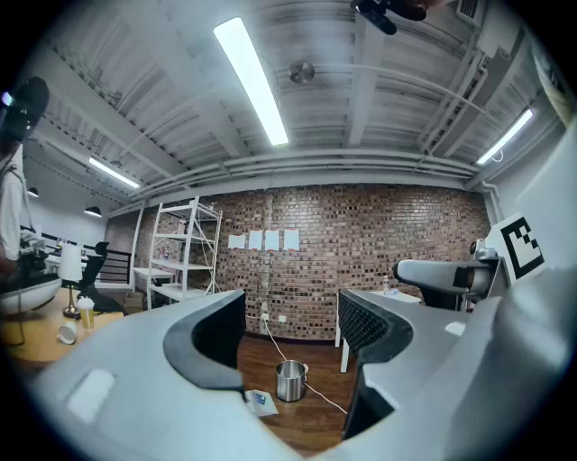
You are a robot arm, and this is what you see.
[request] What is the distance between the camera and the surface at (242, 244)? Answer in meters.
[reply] 2.032 m.
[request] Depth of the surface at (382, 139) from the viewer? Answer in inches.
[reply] It's roughly 67.0 in from the lens.
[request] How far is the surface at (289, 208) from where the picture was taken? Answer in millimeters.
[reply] About 2069 mm from the camera.
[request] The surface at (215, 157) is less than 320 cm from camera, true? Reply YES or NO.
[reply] YES.
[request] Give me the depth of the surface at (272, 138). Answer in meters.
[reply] Maybe 1.258 m.
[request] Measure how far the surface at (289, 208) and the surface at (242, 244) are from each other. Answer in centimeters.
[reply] Straight line: 91.5 cm.
